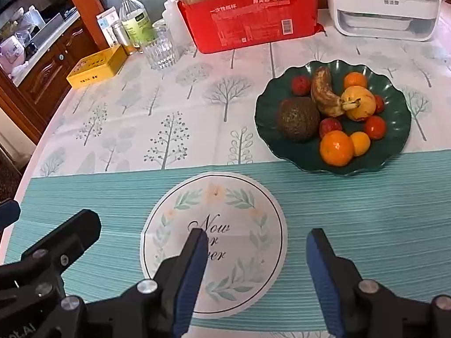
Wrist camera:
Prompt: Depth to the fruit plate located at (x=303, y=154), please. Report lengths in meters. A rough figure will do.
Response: 0.36 m.

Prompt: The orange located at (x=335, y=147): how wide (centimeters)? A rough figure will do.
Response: 4 cm.

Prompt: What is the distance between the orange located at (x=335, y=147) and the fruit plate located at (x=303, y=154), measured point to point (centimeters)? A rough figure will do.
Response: 5 cm.

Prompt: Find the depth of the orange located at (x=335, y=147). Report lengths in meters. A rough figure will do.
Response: 0.33 m.

